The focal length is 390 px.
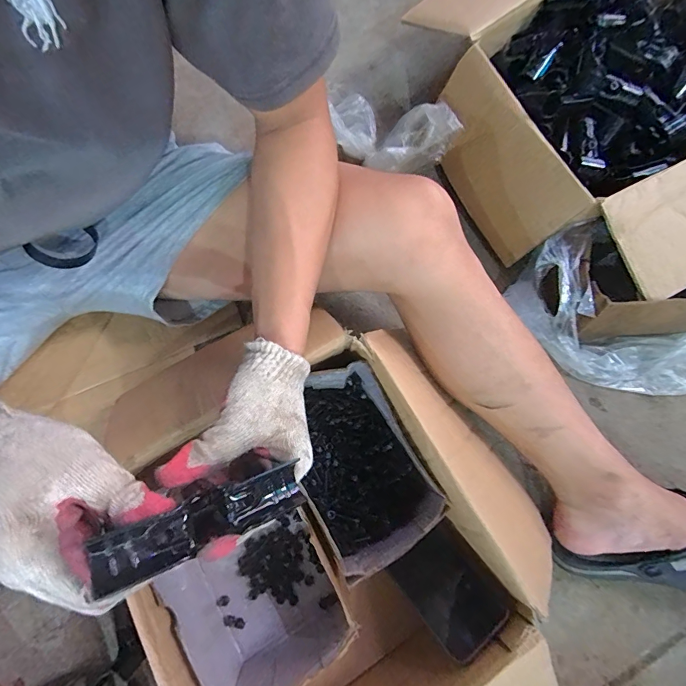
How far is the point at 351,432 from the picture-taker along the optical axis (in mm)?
468

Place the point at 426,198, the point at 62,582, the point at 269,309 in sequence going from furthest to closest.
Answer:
the point at 426,198 → the point at 269,309 → the point at 62,582

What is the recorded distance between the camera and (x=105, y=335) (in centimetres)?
52.3

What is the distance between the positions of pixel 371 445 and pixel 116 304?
343 mm

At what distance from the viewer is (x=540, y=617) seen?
0.340 meters

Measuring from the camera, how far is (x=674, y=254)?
0.479 metres

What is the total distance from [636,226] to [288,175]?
1.419ft

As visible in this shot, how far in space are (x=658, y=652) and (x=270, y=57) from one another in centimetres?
71.6

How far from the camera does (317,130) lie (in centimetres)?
34.0

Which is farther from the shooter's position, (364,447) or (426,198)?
(364,447)

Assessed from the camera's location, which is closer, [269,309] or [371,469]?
[269,309]

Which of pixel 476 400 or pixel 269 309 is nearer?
pixel 269 309

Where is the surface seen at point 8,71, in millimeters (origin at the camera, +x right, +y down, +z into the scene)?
(-190, -154, 223)

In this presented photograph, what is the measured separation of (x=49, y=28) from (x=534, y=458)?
1.745ft

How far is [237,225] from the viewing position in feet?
1.355

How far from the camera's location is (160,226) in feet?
1.341

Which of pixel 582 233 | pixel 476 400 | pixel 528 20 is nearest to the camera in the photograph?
pixel 476 400

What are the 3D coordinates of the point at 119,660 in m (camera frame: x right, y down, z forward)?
(-0.244, 0.347, 0.429)

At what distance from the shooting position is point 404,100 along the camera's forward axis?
672 mm

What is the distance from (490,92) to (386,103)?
21.3cm

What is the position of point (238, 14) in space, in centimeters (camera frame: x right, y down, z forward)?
(-6.3, -19.9, 23.7)

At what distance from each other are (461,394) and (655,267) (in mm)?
290

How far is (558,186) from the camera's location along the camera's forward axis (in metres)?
0.489
